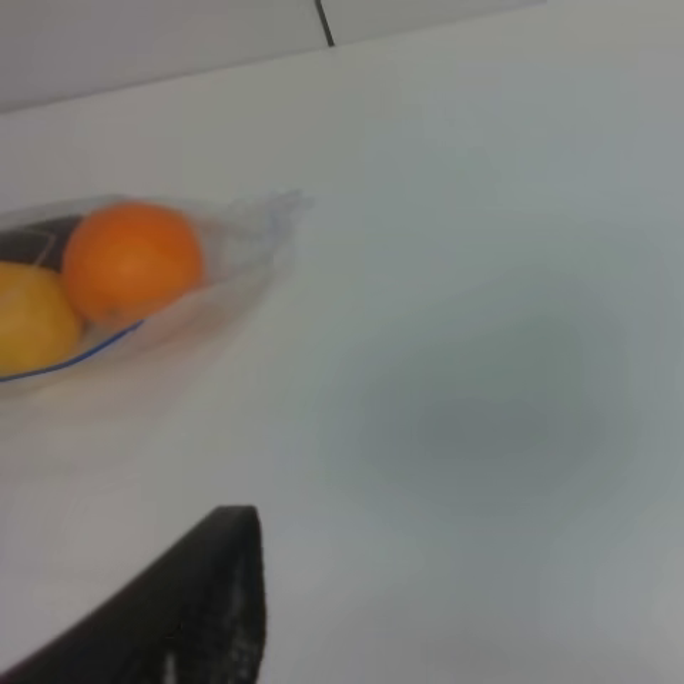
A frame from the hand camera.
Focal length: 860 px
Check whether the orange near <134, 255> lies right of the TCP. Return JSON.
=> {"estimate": false}
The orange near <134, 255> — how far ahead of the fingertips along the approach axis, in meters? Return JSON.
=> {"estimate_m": 0.363}
